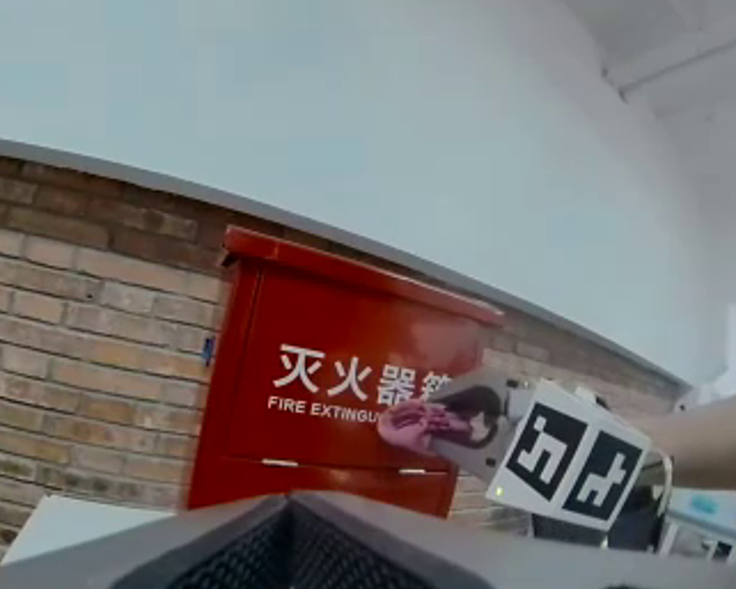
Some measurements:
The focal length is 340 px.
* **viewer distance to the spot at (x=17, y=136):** 38.9 centimetres.
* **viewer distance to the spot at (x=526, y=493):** 19.7 centimetres.
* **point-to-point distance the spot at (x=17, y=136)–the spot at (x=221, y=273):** 48.9 centimetres.
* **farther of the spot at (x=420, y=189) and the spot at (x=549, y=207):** The spot at (x=549, y=207).
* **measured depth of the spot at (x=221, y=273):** 69.9 centimetres.
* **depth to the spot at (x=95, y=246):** 56.4 centimetres.
